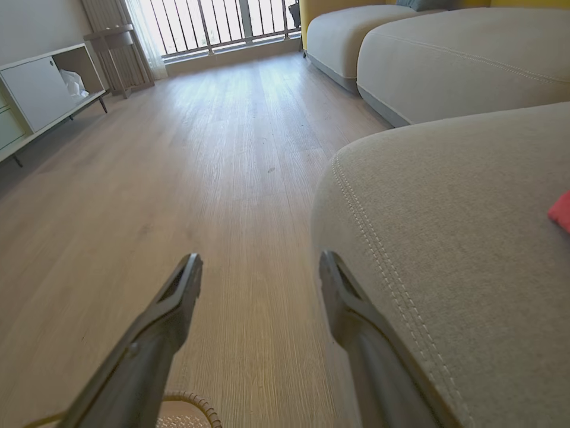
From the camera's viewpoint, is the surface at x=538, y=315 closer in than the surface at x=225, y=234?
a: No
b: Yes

b

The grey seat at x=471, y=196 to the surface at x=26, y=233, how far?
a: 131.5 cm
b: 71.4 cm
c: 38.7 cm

a

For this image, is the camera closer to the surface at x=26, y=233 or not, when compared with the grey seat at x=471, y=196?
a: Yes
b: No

b

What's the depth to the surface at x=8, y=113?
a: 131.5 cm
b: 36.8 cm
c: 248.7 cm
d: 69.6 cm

a

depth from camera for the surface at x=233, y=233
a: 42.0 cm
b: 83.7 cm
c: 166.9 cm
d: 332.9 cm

b

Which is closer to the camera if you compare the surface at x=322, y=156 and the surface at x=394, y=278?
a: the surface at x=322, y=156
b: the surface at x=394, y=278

b

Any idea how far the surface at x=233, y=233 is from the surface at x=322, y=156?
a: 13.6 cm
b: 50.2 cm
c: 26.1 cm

b

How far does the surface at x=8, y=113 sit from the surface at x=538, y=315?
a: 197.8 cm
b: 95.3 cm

a

